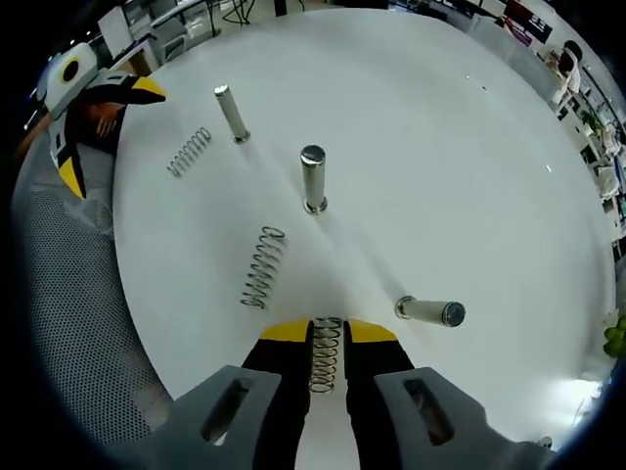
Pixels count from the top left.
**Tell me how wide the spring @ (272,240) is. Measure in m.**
Close to 0.018 m.

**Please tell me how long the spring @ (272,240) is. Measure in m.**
It measures roughly 0.054 m.

